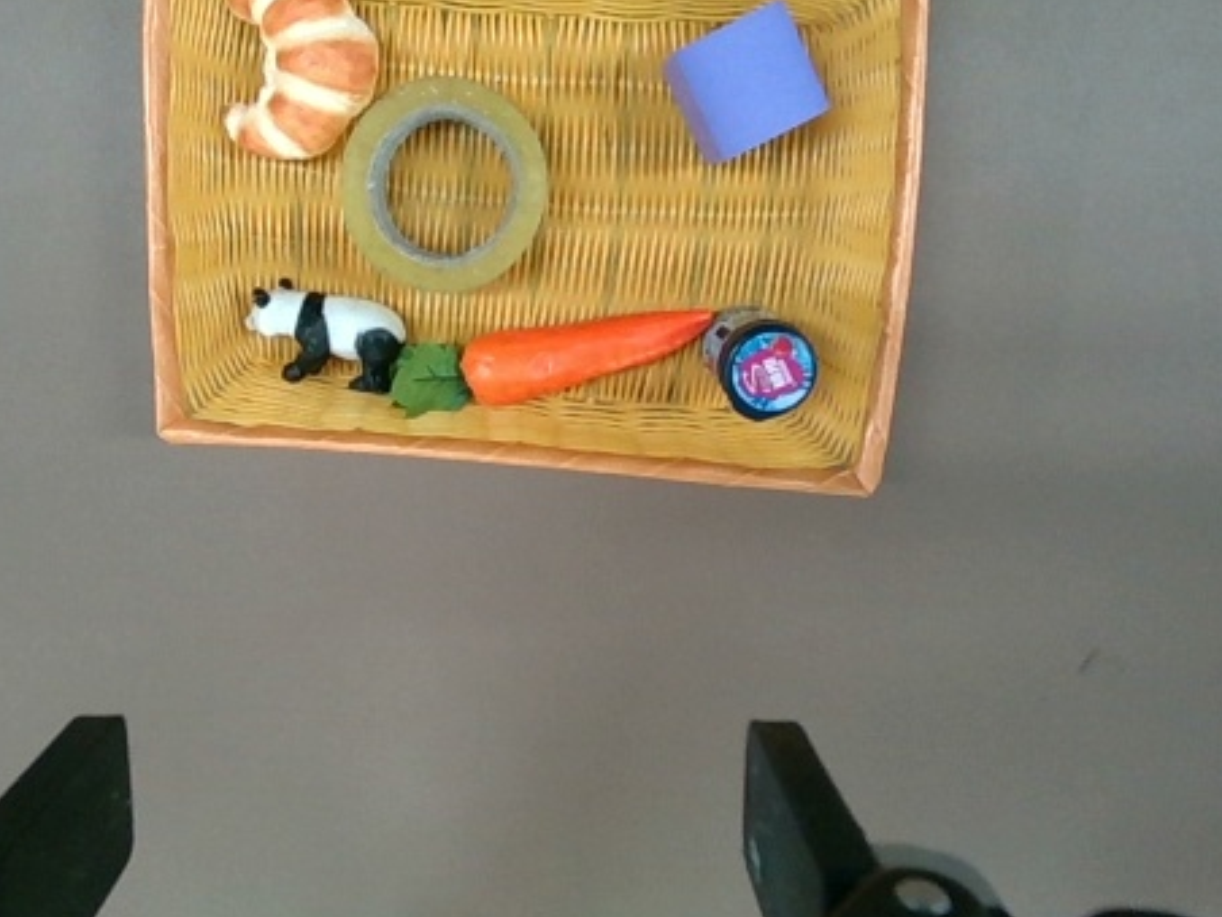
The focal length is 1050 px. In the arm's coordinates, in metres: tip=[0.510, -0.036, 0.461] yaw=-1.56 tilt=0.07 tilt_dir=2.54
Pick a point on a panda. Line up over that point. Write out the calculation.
Panda: at (328, 323)
Where the gripper would land: (514, 389)
Gap right in the image ≈ -0.104 m
Gap up in the image ≈ 0.039 m
Image right, in the arm's axes = (cos(yaw), sin(yaw)) = (cos(-1.56), sin(-1.56)) = (0.011, -1.000)
Image up, in the arm's axes = (-sin(yaw), cos(yaw)) = (1.000, 0.011)
Move = gap right · image right + gap up · image up = -0.104 · (0.011, -1.000) + 0.039 · (1.000, 0.011) = (0.038, 0.104) m
Goal = tip + move = (0.510, -0.036) + (0.038, 0.104) = (0.548, 0.068) m
Distance to move = √(0.038² + 0.104²) = 0.111 m
Lined up before moving (within 0.02 m)? 0.111 ≥ 0.02, so no
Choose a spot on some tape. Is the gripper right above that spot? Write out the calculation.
Tape: at (425, 104)
Where the gripper would land: (514, 389)
Gap right in the image ≈ -0.043 m
Gap up in the image ≈ 0.155 m
Image right, in the arm's axes = (cos(yaw), sin(yaw)) = (cos(-1.56), sin(-1.56)) = (0.011, -1.000)
Image up, in the arm's axes = (-sin(yaw), cos(yaw)) = (1.000, 0.011)
Move = gap right · image right + gap up · image up = -0.043 · (0.011, -1.000) + 0.155 · (1.000, 0.011) = (0.155, 0.045) m
Goal = tip + move = (0.510, -0.036) + (0.155, 0.045) = (0.665, 0.009) m
Distance to move = √(0.155² + 0.045²) = 0.161 m
Lined up (within 0.02 m)? 0.161 ≥ 0.02, so no
